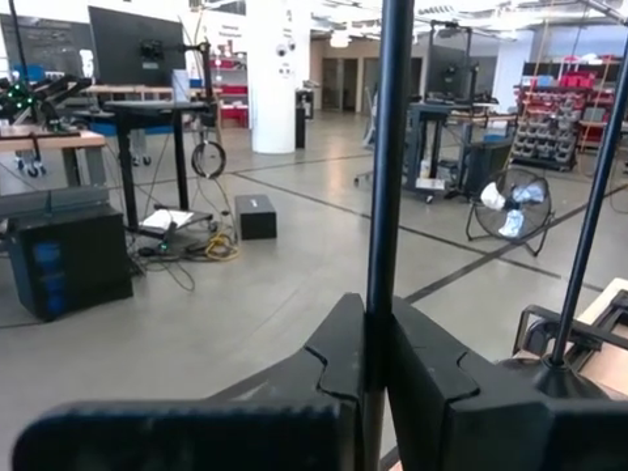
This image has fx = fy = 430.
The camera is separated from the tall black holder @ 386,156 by 0.09 m.
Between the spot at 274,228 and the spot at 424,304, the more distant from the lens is the spot at 274,228.
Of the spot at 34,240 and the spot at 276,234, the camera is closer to the spot at 34,240.
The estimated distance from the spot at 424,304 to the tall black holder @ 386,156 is 2.39 m.
